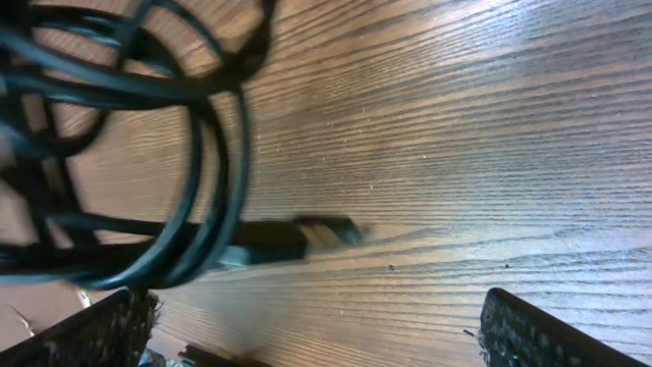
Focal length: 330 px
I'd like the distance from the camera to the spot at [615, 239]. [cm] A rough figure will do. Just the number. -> 16
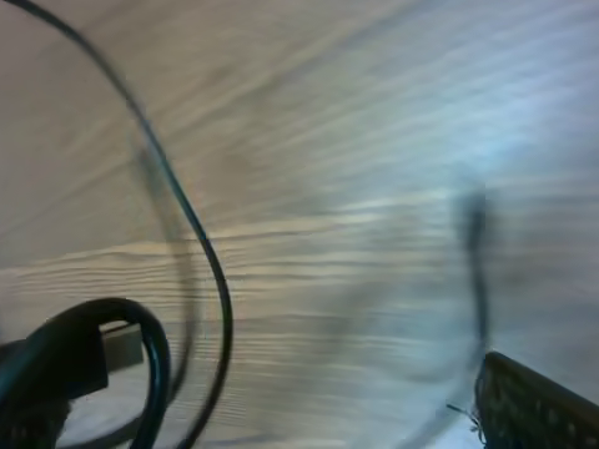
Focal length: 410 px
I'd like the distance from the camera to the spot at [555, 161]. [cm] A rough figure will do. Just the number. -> 22
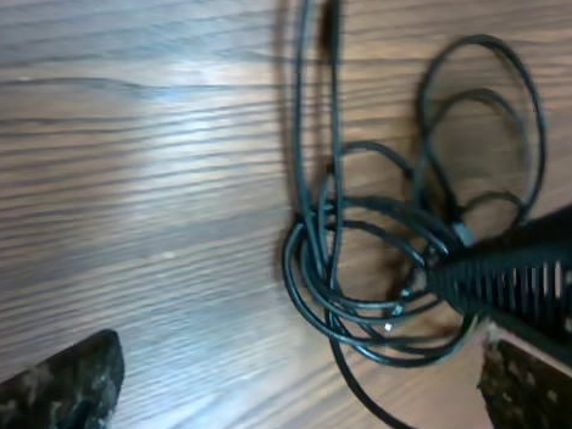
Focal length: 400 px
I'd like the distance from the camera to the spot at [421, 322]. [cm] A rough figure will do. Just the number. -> 25
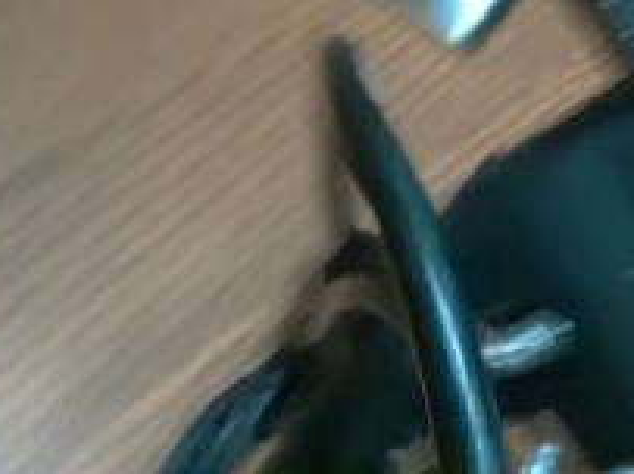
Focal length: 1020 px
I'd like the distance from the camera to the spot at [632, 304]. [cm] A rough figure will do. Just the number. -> 13
